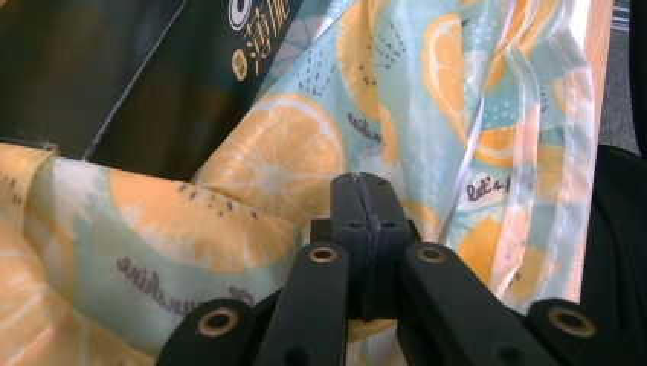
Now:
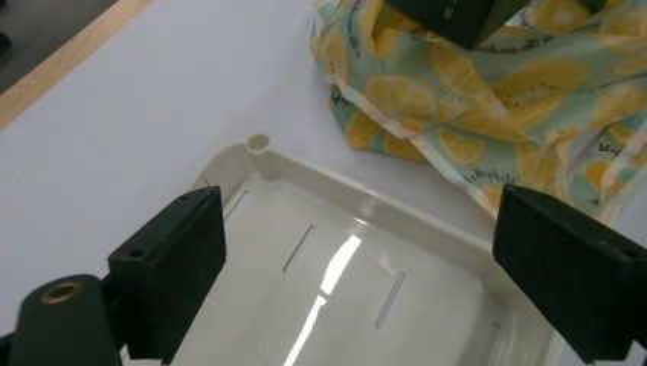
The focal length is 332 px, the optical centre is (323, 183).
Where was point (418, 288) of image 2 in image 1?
out of view
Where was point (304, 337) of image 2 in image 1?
out of view
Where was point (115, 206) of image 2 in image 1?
out of view
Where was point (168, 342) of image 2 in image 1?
on the gripper
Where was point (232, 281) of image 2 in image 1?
out of view
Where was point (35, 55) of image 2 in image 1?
out of view
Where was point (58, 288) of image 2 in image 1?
on the gripper
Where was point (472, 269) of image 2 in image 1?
out of view
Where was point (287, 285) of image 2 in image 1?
out of view
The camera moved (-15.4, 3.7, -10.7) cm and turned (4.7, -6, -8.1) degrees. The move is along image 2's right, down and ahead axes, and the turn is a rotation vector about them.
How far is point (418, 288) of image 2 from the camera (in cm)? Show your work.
Same point in image 1: out of view, so can't triangulate
Depth ≈ 19.3 cm
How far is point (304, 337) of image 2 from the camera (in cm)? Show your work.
Same point in image 1: out of view, so can't triangulate
Depth ≈ 18.9 cm
